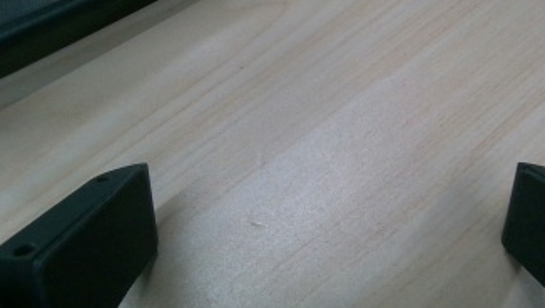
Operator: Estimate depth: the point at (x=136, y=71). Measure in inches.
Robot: Its depth is about 5.7in.
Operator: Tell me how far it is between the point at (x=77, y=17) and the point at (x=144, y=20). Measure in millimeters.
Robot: Best guess: 25mm.
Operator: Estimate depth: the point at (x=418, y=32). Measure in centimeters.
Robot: 14.8cm, roughly.
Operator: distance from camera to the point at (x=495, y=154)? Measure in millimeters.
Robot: 121mm from the camera.
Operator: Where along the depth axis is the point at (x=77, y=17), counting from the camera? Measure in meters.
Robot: About 0.146m from the camera.
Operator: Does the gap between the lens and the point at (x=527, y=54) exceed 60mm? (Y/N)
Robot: Y
